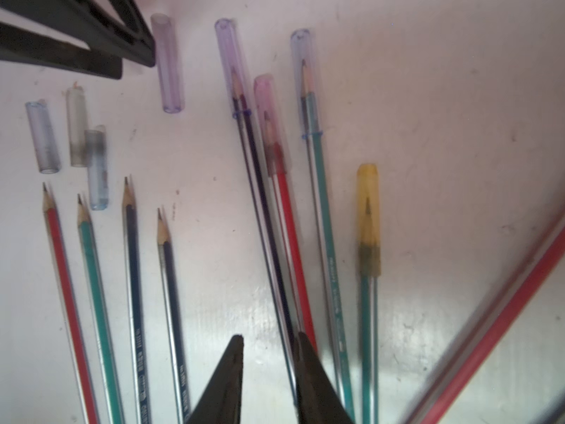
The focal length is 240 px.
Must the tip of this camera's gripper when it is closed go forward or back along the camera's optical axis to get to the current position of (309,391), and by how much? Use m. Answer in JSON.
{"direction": "back", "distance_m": 0.019}

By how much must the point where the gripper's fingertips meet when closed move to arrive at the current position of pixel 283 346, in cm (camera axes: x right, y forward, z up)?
(0.5, 3.2, -1.7)

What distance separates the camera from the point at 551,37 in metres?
0.100

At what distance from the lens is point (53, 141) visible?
6.32 inches

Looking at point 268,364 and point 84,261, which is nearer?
point 268,364

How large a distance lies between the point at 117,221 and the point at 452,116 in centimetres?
19.5

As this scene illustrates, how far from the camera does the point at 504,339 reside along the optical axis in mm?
107

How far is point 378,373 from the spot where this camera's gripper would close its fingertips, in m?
0.061

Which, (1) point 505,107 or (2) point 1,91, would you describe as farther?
(2) point 1,91

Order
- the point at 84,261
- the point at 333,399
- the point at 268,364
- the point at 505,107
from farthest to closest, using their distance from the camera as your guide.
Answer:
the point at 84,261, the point at 268,364, the point at 505,107, the point at 333,399

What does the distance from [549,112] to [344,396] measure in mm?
129

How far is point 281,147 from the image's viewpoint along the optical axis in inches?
4.88

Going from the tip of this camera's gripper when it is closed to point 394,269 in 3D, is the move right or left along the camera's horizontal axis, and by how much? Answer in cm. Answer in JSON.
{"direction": "right", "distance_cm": 5.7}

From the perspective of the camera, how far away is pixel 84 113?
153 mm

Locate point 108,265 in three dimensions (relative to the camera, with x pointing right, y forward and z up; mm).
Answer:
(-118, 154, -34)

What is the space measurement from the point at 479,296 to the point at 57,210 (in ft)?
0.846

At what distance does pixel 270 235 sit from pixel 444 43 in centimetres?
11.4

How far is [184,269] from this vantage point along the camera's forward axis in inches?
5.55

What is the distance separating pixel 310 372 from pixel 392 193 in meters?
0.080

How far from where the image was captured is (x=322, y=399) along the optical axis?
0.233ft

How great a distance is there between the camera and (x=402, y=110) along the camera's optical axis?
4.44 inches

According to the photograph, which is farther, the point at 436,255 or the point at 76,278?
the point at 76,278

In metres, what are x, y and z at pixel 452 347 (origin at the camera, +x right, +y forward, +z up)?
(0.077, 0.111, -0.057)

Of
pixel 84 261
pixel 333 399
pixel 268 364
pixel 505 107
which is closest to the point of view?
pixel 333 399

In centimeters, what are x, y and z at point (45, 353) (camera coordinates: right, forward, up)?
(-18.1, 17.1, -10.1)

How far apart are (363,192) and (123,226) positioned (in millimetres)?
144

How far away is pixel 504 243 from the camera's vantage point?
0.106 meters
